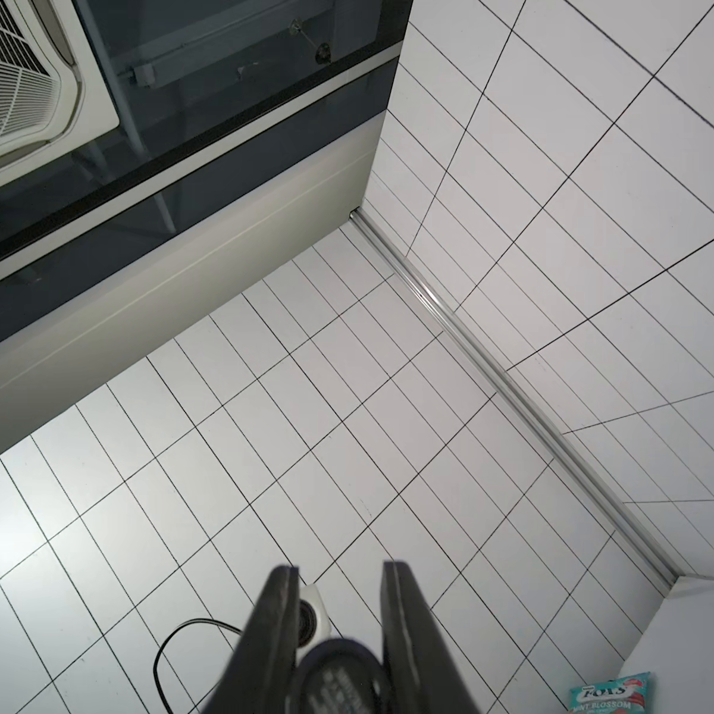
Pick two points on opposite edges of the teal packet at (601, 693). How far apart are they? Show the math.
Physical span: about 12.3 cm
Edge pixels: (570, 693), (647, 693)
Span in the image = 647 - 570 = 77 px
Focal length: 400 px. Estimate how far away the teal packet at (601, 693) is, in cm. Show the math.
Depth = focal length * physical span / span in the image = 400 * 12.3 / 77 = 63.9 cm
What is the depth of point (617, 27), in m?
0.40
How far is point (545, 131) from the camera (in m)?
0.51
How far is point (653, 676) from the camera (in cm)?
62.8
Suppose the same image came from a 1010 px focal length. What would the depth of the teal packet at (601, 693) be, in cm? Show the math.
Depth = focal length * physical span / span in the image = 1010 * 12.3 / 77 = 161.3 cm
